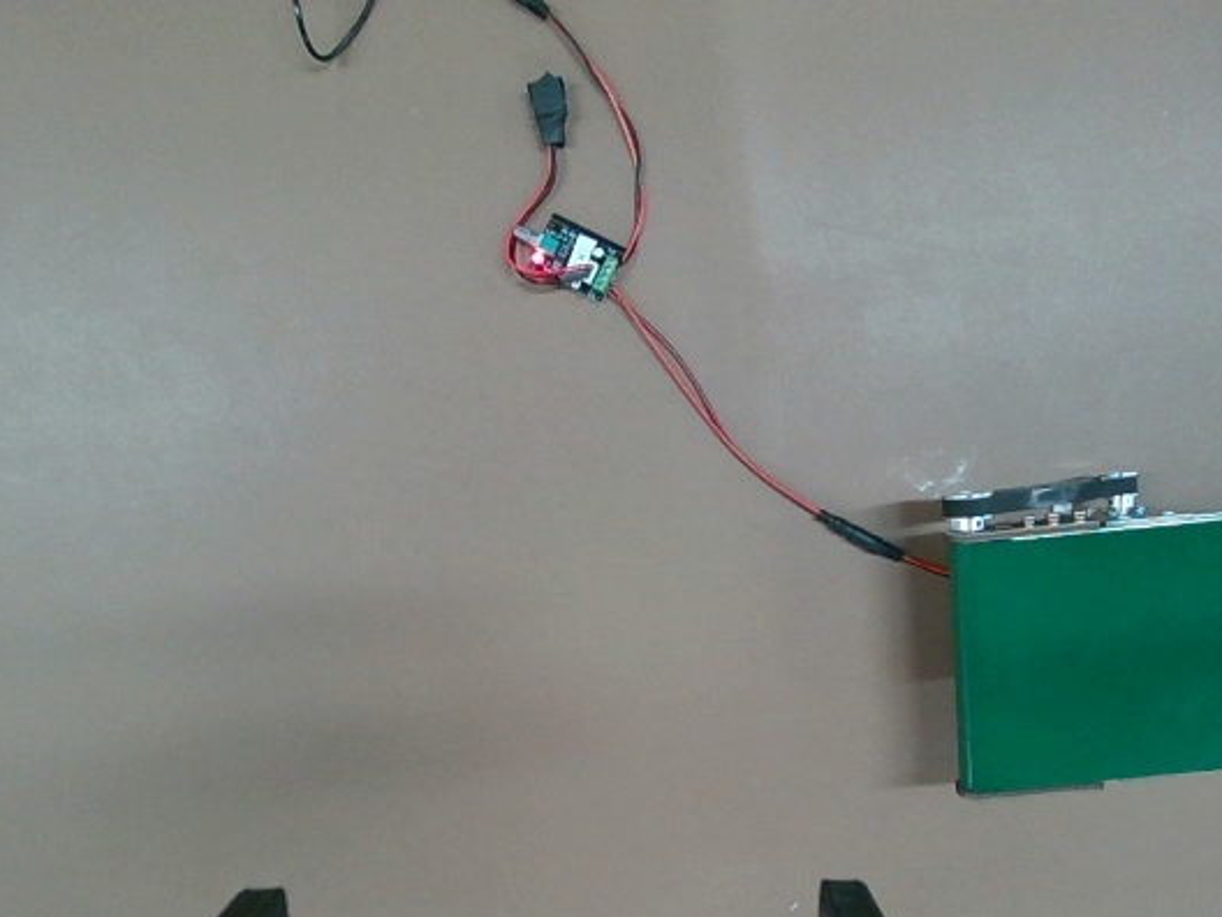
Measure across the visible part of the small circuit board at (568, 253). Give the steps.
Actual size ≈ 6.2 cm
Edges: (521, 230), (614, 276)
Size in the image = √((614 - 521)² + (276 - 230)²) = 104 px
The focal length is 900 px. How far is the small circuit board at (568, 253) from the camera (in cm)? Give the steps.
Distance from the camera = focal length · actual size / size in the image = 900 · 6.2 / 104 = 53.7 cm
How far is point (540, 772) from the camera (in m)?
0.597
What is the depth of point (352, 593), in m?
0.580
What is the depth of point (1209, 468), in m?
0.557
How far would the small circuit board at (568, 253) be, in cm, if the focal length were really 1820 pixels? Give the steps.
Distance from the camera = focal length · actual size / size in the image = 1820 · 6.2 / 104 = 108.5 cm
